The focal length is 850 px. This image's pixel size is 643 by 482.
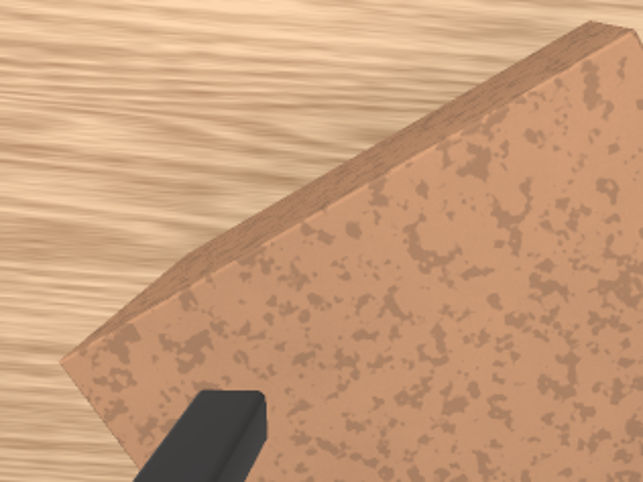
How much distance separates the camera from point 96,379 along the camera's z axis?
8.50 inches

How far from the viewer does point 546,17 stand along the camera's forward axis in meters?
0.255

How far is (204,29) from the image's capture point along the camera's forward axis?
27.7 cm

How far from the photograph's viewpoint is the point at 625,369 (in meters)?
0.191

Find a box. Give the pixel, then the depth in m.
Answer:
(458, 342), 0.197 m

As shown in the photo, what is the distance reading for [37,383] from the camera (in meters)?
0.322
